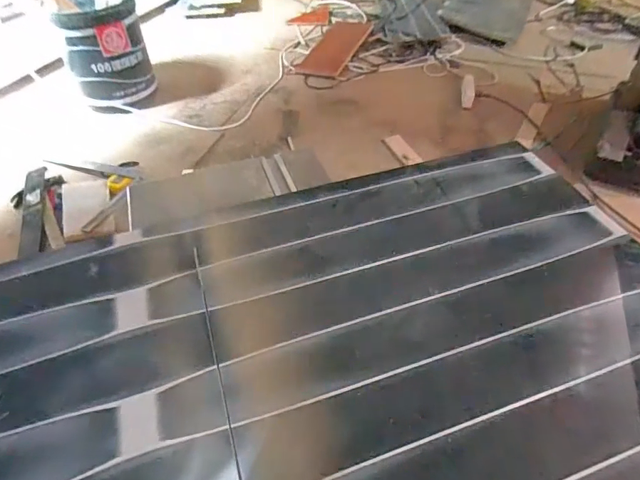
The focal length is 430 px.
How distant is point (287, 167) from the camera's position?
68.9 cm

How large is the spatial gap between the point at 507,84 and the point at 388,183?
1.060m

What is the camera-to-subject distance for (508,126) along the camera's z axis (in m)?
1.260

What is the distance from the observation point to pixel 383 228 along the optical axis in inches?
22.56

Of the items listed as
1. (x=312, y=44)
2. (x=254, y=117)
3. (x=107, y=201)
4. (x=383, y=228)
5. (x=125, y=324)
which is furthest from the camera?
(x=312, y=44)

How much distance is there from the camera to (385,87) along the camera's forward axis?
1.397 meters

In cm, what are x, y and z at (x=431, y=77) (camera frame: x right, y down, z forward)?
(37.1, -54.2, 144.6)

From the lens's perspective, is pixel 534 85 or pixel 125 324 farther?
pixel 534 85

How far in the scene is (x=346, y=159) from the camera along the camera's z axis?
3.853 feet

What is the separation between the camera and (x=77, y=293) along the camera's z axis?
524 millimetres

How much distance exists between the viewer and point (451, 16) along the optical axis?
5.609ft

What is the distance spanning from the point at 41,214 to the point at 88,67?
19.52 inches

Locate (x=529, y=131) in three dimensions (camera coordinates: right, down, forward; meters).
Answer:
(0.600, -0.312, 1.246)

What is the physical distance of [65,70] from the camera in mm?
1360

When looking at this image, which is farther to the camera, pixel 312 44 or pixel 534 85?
pixel 312 44

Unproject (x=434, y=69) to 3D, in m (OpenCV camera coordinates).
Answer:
(0.388, -0.579, 1.472)

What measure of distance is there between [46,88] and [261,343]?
4.202 feet

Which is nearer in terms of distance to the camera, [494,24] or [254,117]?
[254,117]

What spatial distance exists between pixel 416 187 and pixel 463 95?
2.744 ft

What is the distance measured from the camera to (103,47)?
3.942 ft

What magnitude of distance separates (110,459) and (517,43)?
176.3 cm

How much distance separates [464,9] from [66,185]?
158.1cm

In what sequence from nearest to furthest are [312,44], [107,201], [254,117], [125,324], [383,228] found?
[125,324] → [383,228] → [107,201] → [254,117] → [312,44]
